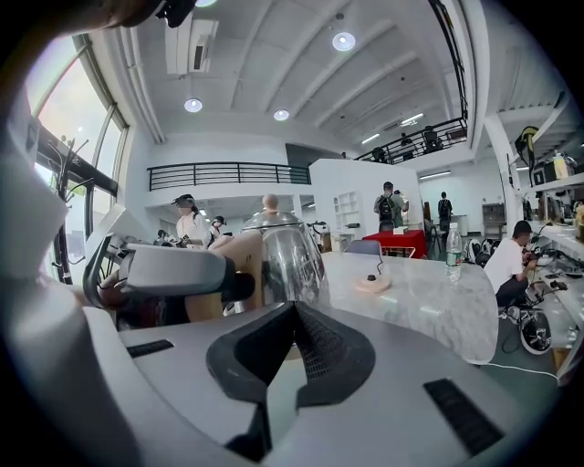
Input: Which is at a greater distance from the camera, the surface at (408, 160) or the surface at (171, 228)?
Output: the surface at (171, 228)
Input: Depth of the surface at (349, 150) from the viewer, in feet?
Output: 22.1 feet
Input: Which of the surface at (307, 165) and the surface at (409, 223) is at the greater distance from the camera?
Output: the surface at (307, 165)
Input: please estimate depth for the surface at (344, 163)
[feet]
Output: 13.4 feet
Input: Find the distance between the surface at (171, 228) and the surface at (349, 150). [feet]
Output: 32.1 feet
Input: Report the depth value at the surface at (249, 167). [feet]
Output: 14.9 feet
Input: Let me check the distance from the surface at (249, 167) to the surface at (307, 165). [feet]
Output: 8.6 feet
